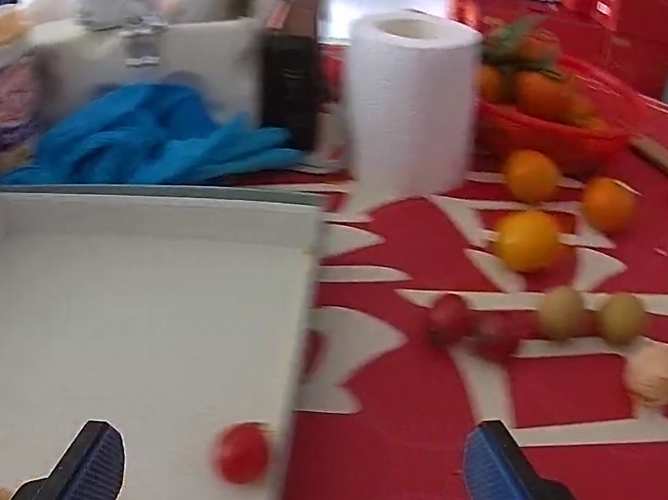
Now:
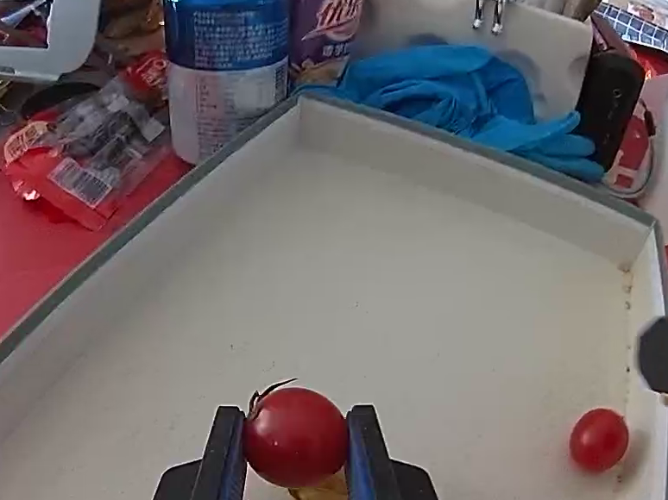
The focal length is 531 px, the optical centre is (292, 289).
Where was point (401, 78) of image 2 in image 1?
[81, 136]
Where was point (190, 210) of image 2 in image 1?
out of view
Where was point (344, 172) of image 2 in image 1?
[42, 242]
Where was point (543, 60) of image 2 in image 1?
[207, 70]
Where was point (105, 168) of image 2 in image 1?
out of view
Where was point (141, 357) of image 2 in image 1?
out of view
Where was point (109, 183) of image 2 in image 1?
out of view
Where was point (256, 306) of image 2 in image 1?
out of view
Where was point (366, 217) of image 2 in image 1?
[51, 280]
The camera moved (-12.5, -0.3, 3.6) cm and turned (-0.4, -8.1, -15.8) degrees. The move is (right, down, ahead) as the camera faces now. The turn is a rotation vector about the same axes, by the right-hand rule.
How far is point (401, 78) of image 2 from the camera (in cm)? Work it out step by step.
Same point in image 1: (81, 136)
Lens distortion: too large to triangulate
Depth ~ 29.5 cm
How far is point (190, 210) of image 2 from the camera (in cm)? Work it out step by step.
Same point in image 1: out of view, so can't triangulate
Depth ~ 22.7 cm
